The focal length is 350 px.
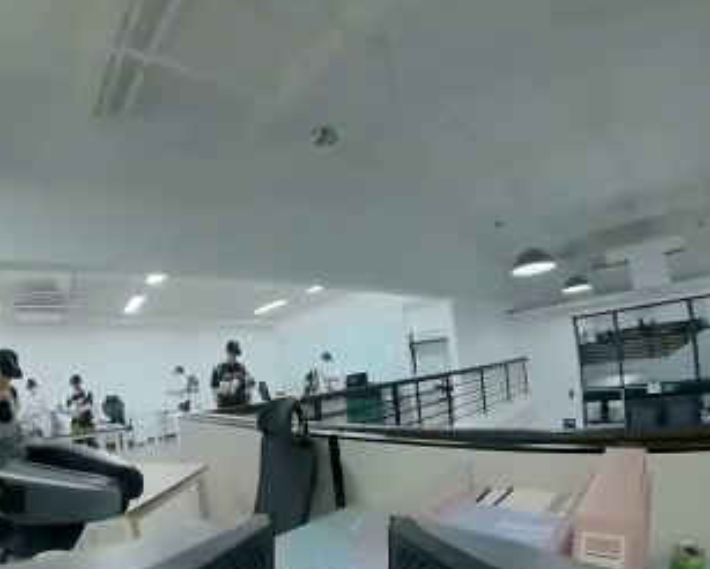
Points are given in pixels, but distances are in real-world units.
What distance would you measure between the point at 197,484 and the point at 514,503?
183.4 centimetres

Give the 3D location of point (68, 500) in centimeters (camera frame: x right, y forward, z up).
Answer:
(-16.8, 13.8, -11.9)

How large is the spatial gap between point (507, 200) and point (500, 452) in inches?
176.25

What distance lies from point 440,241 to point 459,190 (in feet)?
2.55

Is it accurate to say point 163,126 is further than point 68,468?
Yes

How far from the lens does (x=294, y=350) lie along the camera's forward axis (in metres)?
5.99

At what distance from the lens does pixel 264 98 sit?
275.2 centimetres

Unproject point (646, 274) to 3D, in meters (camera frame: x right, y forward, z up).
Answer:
(4.930, 5.031, 0.355)

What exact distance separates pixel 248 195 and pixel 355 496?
9.075 ft

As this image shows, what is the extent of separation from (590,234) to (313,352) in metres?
5.30

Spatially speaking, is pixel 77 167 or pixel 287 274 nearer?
pixel 77 167

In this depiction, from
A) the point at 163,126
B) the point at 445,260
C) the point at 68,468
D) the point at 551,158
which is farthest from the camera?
the point at 445,260

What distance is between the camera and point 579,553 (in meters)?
0.24

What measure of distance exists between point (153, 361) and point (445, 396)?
207.22 inches

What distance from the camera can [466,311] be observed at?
18.794ft

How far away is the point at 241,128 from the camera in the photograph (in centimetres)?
303.6

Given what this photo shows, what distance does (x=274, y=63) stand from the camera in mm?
2520

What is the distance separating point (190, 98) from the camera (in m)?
2.57

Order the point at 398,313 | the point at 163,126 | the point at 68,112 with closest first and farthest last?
1. the point at 68,112
2. the point at 163,126
3. the point at 398,313

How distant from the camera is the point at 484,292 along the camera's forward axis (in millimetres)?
5650

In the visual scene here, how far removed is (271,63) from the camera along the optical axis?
2.52m

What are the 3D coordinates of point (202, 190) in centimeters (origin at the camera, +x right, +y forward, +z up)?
(-129.5, 284.0, 83.8)

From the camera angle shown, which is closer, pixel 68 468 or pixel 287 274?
pixel 68 468
